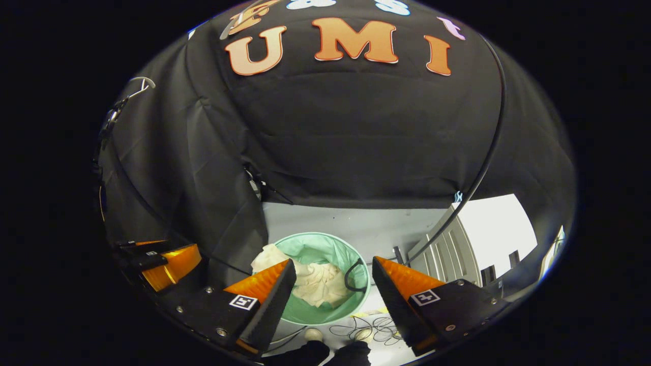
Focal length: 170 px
### Check whether the distance from the camera to point (x=345, y=203) exceeds 2900 millimetres.
no

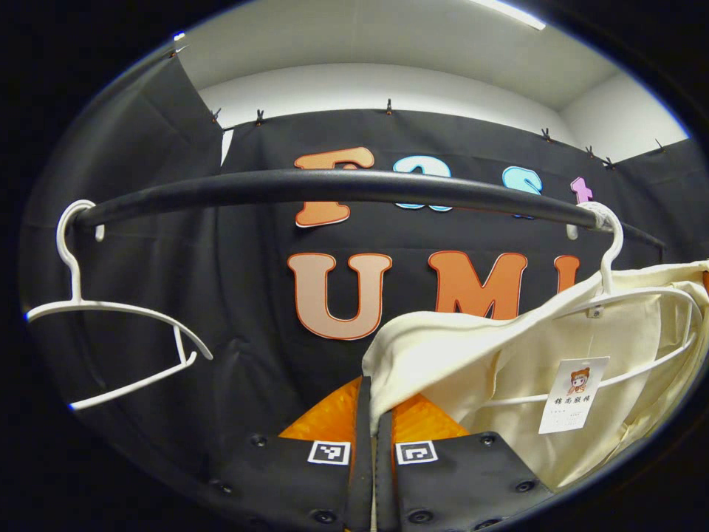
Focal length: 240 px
### Check whether the distance from the camera to point (x=201, y=310) exceeds 400 millimetres.
yes

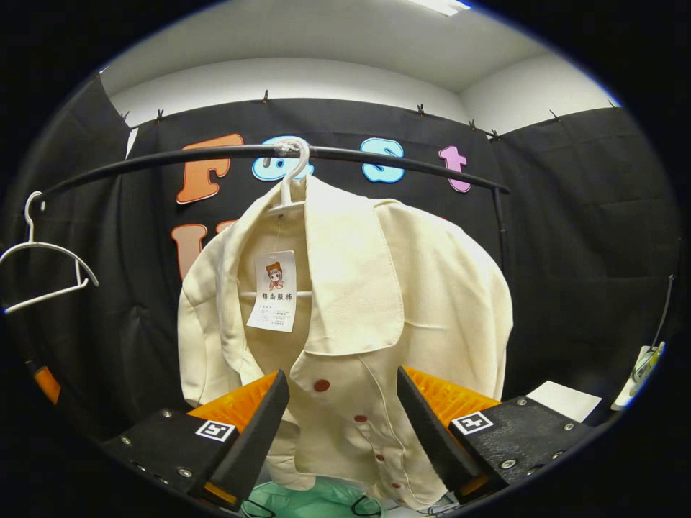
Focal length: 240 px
### Check whether the distance from the camera to the black rail seen at (x=157, y=162) exceeds 400 millimetres.
no

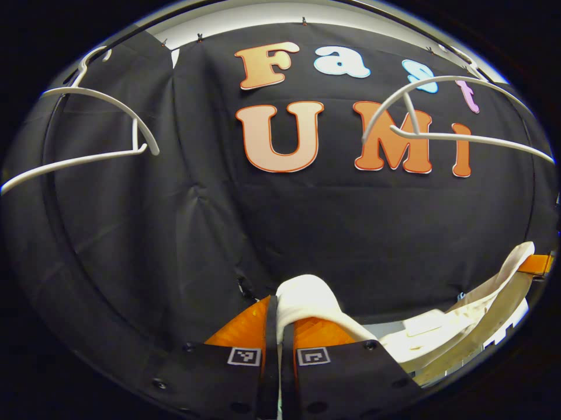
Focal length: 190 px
### Check whether the distance from the camera to point (x=318, y=139) exceeds 1100 millimetres.
no

